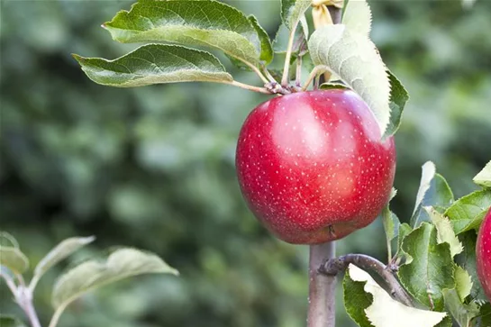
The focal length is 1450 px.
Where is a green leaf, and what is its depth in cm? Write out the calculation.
Position in the image: (155, 67)
Opposite edges: (83, 68), (223, 67)
Span in the image = √((223 - 83)² + (68 - 67)²) = 140 px
Actual span ≈ 6.9 cm
Distance = focal length · actual span / span in the image = 1450 · 6.9 / 140 = 71.5 cm
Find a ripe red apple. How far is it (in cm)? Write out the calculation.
Position in the image: (315, 165)
Opposite edges: (238, 145), (391, 186)
Span in the image = √((391 - 238)² + (186 - 145)²) = 158 px
Actual span ≈ 8.2 cm
Distance = focal length · actual span / span in the image = 1450 · 8.2 / 158 = 75.3 cm
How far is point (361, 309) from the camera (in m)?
0.710
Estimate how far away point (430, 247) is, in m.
0.708
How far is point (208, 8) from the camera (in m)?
0.703
